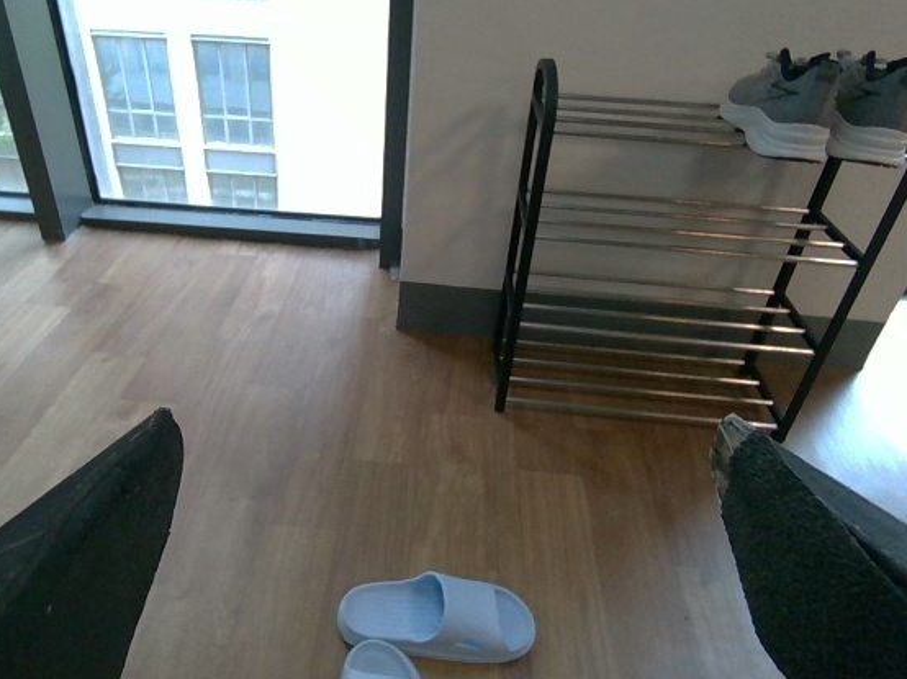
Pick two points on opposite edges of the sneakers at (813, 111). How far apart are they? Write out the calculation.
Physical size ≈ 11.7 cm
Edges: (810, 159), (817, 54)
Apparent size = √((817 - 810)² + (159 - 54)²) = 105 px
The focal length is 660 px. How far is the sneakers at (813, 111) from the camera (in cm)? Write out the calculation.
Depth = focal length × physical size / apparent size = 660 × 11.7 / 105 = 73.5 cm
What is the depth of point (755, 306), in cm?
116.3
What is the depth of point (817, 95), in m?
0.73
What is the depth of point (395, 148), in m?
1.33
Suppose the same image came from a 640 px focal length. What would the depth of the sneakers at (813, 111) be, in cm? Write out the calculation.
Depth = focal length × physical size / apparent size = 640 × 11.7 / 105 = 71.3 cm
